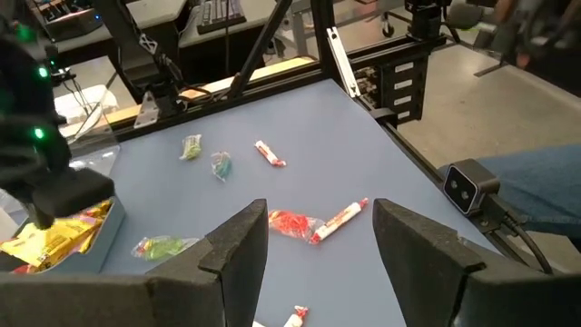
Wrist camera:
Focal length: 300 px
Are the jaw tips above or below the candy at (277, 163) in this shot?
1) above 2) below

2)

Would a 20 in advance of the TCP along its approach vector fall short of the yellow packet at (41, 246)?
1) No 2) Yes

1)

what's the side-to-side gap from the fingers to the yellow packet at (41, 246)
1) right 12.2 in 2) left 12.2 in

2)

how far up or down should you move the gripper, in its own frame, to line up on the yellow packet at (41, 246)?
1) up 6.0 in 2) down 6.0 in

2)

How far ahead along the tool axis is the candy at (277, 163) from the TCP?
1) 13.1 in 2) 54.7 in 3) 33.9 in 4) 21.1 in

1)

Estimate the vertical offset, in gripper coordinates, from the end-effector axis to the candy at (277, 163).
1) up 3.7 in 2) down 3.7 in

2)

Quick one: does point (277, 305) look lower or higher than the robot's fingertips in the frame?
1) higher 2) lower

2)

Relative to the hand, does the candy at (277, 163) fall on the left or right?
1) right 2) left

2)

